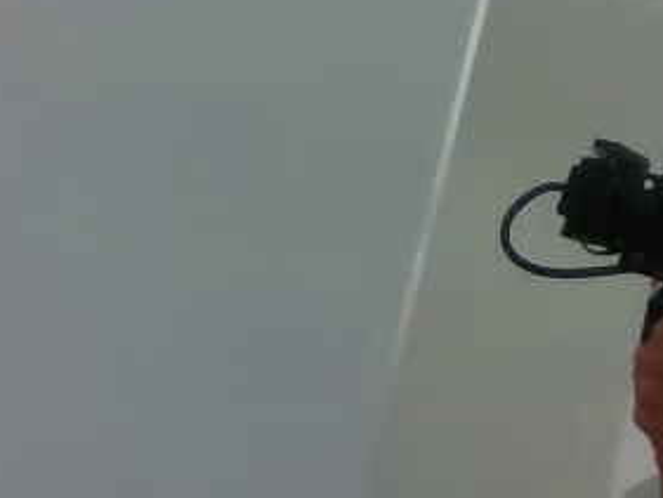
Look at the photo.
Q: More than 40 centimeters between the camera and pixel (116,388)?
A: yep
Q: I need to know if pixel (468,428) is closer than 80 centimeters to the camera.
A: nope
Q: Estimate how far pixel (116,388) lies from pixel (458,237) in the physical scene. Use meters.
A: 1.297
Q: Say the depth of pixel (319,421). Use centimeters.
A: 80.7
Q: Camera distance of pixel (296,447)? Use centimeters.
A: 80.2
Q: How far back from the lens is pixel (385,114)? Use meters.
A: 0.863
